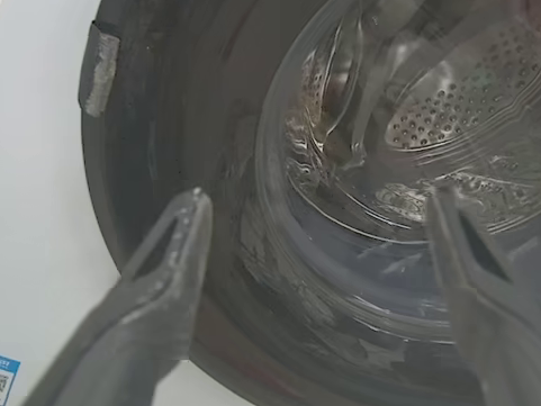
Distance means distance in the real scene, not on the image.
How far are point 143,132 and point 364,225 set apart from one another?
21.1 centimetres

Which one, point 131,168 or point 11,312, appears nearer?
point 131,168

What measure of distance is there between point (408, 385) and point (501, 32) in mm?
283

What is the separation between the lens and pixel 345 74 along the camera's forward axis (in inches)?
15.53

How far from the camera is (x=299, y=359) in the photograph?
43.7cm

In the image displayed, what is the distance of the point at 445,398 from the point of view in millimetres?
445

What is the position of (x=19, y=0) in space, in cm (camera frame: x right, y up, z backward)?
(-14.5, 11.8, -32.9)

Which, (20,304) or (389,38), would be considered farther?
(20,304)

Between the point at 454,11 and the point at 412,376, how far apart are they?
283 millimetres

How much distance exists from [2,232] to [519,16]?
1.324ft

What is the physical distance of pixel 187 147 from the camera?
35.2cm

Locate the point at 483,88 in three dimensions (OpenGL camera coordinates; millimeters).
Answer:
(161, 87, -399)

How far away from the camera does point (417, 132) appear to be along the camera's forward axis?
43.1 centimetres

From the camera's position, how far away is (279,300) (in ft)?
1.379

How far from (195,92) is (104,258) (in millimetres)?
174

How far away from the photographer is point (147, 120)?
337 millimetres

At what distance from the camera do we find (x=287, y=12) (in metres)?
0.313

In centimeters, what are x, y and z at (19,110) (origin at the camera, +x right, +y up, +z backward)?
(-16.1, 6.0, -37.2)

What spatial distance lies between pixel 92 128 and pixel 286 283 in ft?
0.582

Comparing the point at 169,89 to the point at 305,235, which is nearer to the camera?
the point at 169,89

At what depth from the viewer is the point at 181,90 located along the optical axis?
32.9 centimetres
